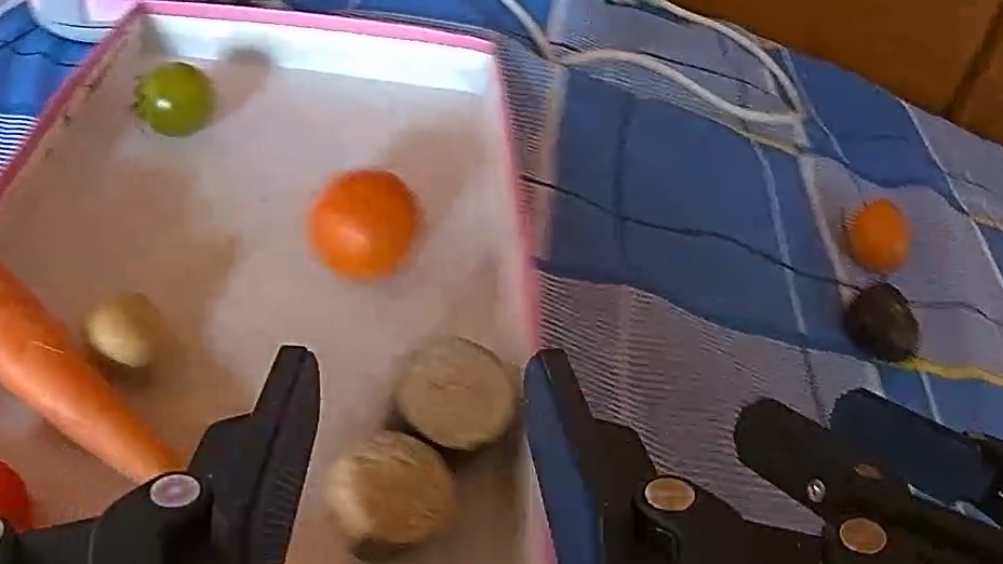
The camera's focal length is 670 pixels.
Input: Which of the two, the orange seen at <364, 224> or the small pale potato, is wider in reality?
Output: the orange
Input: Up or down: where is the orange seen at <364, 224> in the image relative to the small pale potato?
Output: up
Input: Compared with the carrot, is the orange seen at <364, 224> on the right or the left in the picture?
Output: right
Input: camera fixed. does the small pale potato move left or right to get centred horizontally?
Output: right
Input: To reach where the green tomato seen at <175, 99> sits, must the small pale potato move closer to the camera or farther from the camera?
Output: farther
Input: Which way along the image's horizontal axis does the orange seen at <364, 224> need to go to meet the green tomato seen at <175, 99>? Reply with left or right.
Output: left
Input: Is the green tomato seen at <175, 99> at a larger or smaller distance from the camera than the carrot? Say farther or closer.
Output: farther
